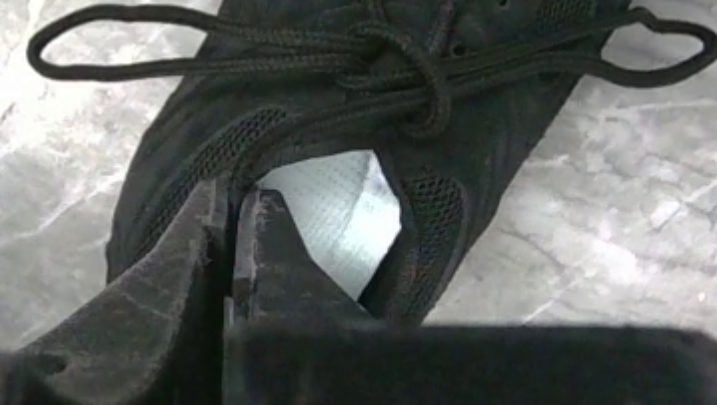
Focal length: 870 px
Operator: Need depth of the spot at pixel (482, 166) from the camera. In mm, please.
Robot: 195mm
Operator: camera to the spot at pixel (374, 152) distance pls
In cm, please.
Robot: 18.8cm
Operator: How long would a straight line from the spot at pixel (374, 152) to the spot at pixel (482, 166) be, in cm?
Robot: 2.5cm
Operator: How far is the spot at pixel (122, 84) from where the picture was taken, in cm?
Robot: 28.4cm
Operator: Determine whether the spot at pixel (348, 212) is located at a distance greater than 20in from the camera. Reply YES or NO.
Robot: NO
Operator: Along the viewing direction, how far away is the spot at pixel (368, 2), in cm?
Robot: 18.3cm
